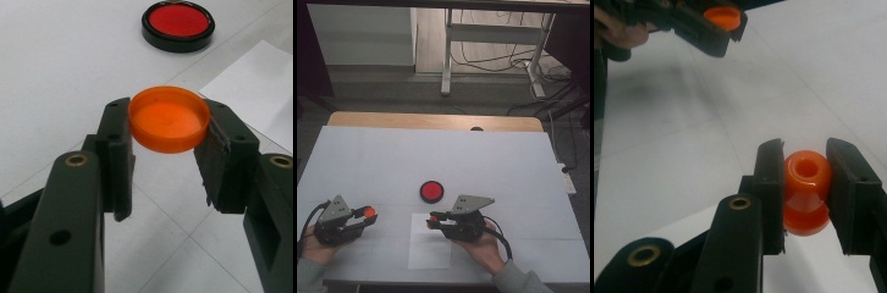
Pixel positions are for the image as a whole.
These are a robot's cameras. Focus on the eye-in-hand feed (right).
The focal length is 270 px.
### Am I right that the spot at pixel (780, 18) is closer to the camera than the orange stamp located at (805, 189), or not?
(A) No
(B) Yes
A

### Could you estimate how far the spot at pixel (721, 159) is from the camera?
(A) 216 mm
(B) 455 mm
A

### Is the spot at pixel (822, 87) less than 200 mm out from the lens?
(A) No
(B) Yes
A

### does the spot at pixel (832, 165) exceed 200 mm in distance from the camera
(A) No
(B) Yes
A

